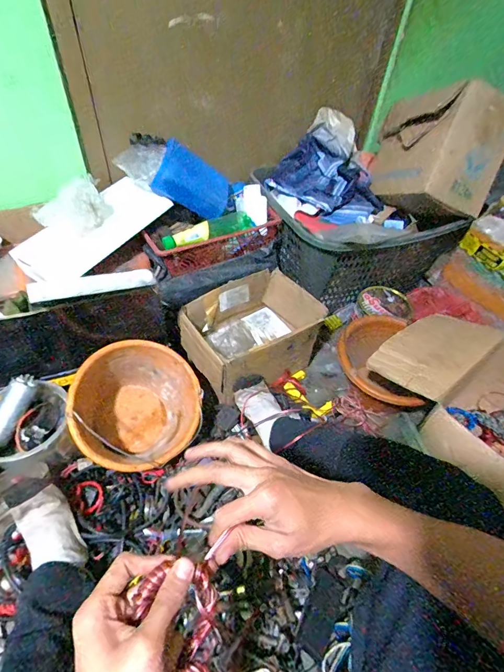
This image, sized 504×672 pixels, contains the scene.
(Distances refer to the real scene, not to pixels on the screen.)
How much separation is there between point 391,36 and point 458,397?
970 mm

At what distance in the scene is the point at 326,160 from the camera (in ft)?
3.43

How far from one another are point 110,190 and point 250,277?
386 mm

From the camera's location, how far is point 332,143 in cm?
103.3

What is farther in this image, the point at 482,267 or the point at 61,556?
the point at 482,267

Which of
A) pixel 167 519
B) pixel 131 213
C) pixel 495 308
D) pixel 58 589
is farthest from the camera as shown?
pixel 495 308

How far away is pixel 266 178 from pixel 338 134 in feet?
0.79

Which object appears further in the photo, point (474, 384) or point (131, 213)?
point (474, 384)

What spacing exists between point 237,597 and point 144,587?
386 mm

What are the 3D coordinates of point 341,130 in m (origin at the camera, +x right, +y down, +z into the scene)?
(0.254, -0.583, 1.029)

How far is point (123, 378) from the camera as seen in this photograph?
0.85 metres

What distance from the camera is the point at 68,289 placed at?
2.046 feet

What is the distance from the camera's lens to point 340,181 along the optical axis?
1.02 meters

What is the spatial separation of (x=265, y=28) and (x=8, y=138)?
0.65 meters

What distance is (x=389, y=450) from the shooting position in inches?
28.56

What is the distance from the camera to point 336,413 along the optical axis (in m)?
0.89

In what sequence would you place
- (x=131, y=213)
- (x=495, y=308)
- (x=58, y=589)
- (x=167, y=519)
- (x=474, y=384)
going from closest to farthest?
(x=58, y=589) → (x=167, y=519) → (x=131, y=213) → (x=474, y=384) → (x=495, y=308)

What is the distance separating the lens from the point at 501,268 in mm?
894

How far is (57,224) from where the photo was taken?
77.9 centimetres

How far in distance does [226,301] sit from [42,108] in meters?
0.56

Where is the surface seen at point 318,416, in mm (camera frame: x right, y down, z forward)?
(157, 192, 863)

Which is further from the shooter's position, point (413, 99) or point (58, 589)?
point (413, 99)

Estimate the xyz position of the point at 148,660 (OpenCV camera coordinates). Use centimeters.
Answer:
(-6.8, 21.2, 23.8)
